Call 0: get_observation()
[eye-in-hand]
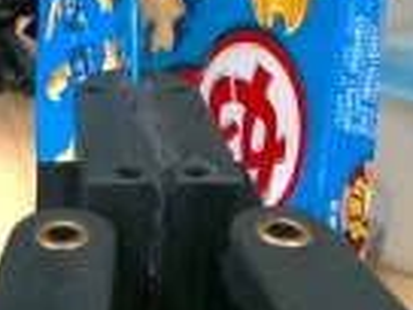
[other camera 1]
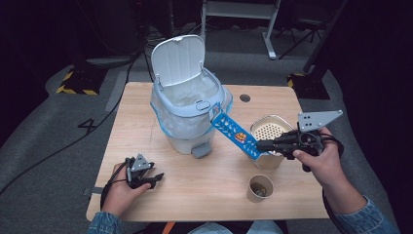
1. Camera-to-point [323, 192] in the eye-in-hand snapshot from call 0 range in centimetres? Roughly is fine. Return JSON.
{"estimate_cm": 18}
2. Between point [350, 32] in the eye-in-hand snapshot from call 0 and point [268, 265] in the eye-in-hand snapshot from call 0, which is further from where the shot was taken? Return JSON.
{"estimate": "point [350, 32] in the eye-in-hand snapshot from call 0"}
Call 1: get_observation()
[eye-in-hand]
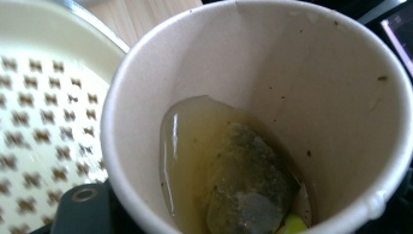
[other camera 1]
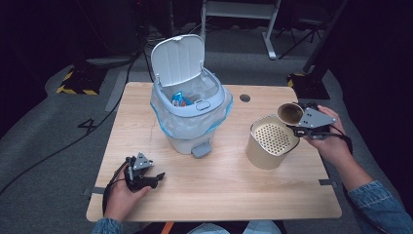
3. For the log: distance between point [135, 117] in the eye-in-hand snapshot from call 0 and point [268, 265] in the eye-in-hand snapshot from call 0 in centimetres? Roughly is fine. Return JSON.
{"estimate_cm": 4}
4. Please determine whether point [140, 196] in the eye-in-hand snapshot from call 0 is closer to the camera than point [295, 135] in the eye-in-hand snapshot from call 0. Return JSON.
{"estimate": true}
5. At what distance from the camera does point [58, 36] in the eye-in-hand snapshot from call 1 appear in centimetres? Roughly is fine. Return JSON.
{"estimate_cm": 15}
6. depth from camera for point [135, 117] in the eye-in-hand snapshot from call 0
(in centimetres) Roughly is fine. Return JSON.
{"estimate_cm": 10}
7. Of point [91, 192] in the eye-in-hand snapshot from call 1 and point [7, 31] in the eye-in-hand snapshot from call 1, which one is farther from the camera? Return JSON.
{"estimate": "point [7, 31] in the eye-in-hand snapshot from call 1"}
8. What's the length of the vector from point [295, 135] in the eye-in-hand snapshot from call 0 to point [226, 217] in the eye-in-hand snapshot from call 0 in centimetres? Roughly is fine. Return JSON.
{"estimate_cm": 10}
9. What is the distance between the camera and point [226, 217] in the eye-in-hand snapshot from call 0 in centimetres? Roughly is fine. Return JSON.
{"estimate_cm": 8}
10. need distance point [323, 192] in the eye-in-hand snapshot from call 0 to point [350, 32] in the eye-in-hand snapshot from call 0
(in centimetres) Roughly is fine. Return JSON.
{"estimate_cm": 4}
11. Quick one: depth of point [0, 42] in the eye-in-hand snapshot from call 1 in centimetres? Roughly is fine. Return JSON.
{"estimate_cm": 14}
